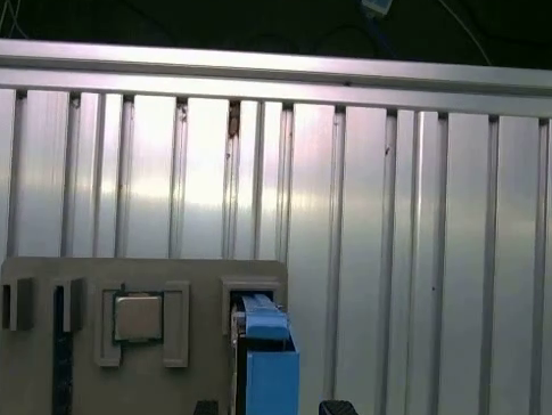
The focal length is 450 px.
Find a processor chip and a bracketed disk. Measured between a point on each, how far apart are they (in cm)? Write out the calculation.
Processor chip: at (137, 316), depth ≈ 31.7 cm
Bracketed disk: at (262, 364), depth ≈ 17.6 cm
Difference in the image plane ≈ 8.2 cm
Depth difference = 31.7 - 17.6 = 14.1 cm
Straight-line distance = √(difference in the image plane² + depth difference²) = √(8.2² + 14.1²) = 16.3 cm
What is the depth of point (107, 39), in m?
1.16
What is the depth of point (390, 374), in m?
0.34
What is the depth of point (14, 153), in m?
0.34
